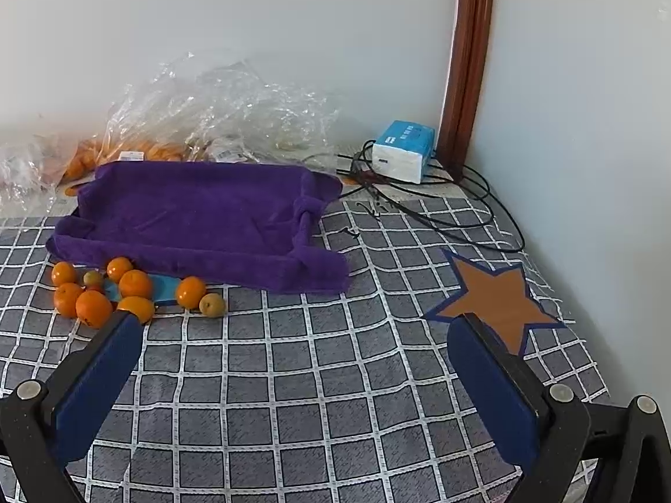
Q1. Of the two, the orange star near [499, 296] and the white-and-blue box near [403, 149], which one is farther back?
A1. the white-and-blue box

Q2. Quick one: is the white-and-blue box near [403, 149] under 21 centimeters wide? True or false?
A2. true

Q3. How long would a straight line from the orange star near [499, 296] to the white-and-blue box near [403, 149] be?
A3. 28.8 centimeters

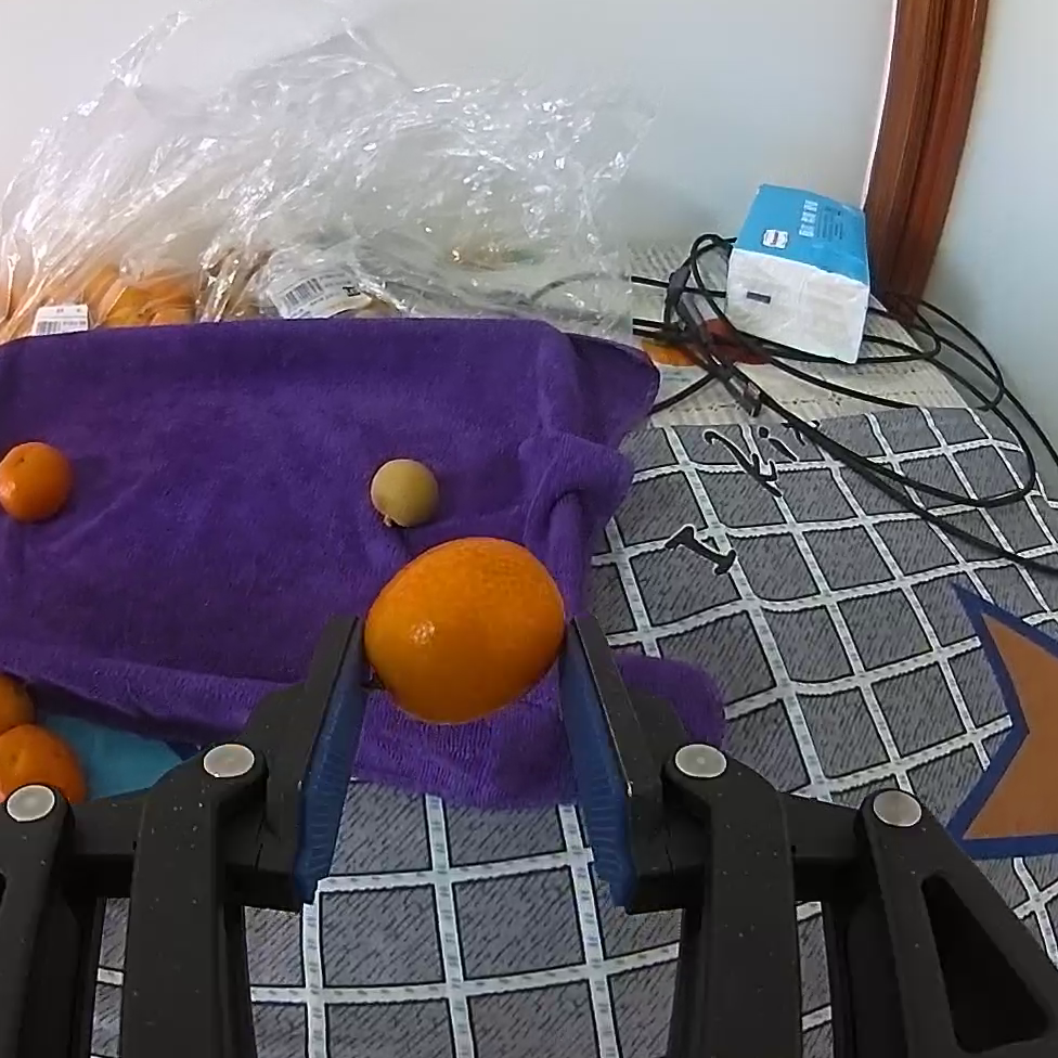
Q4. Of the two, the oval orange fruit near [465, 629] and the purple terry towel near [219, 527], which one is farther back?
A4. the purple terry towel

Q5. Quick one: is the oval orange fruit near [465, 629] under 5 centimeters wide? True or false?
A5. true

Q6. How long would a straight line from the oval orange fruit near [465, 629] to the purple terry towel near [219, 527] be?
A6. 20.5 centimeters

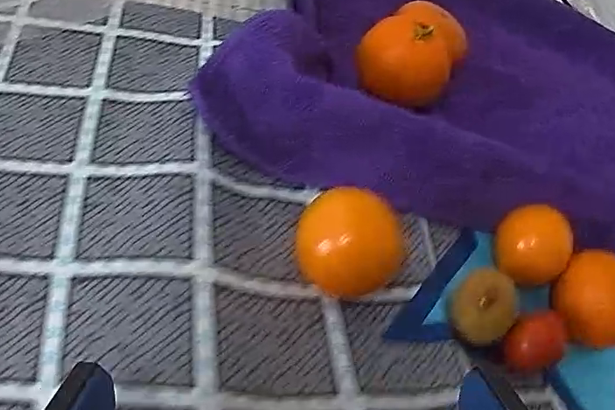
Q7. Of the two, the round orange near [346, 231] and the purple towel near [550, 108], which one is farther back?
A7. the purple towel

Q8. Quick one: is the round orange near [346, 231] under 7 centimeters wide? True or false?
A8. true

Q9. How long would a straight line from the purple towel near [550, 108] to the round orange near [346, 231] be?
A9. 19.7 centimeters

